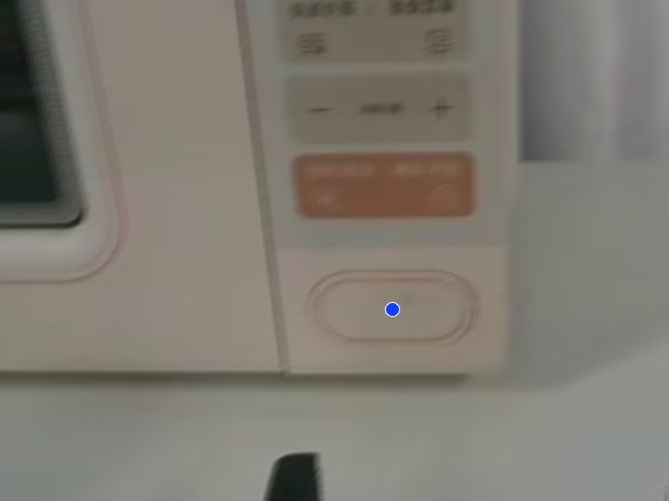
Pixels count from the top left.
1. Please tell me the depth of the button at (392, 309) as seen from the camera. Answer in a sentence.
Its depth is about 0.306 meters.
